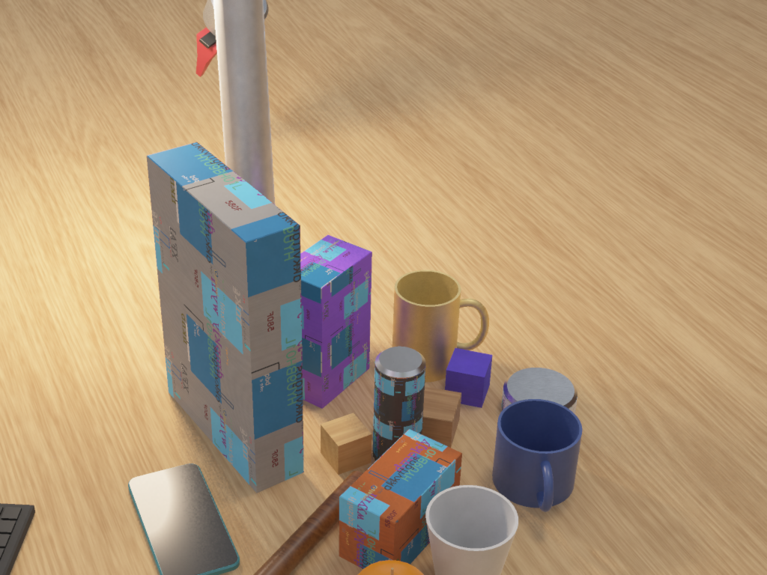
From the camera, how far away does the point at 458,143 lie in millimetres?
1970

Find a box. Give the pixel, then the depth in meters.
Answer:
(230, 311), 1.179 meters

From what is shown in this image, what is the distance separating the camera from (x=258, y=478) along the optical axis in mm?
1260

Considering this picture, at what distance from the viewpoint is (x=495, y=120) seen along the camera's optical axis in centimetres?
204.7

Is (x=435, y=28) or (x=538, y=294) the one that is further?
(x=435, y=28)

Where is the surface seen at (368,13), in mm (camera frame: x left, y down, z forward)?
(31, -560, 2453)

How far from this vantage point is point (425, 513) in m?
1.182

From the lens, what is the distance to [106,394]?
140.2 cm

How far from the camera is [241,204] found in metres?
1.157

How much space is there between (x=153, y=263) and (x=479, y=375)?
20.34 inches

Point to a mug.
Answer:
(432,321)

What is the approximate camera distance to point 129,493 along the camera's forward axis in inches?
49.84

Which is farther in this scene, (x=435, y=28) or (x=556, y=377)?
(x=435, y=28)

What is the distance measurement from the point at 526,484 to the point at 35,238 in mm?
822

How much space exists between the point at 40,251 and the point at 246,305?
0.627 metres

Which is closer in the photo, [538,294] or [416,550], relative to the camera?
[416,550]

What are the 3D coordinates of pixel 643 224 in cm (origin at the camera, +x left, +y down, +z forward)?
(-38.1, -9.3, 176.5)

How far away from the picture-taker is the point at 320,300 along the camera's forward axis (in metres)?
1.308

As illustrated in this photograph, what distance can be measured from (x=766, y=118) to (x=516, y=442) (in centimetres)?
102.8
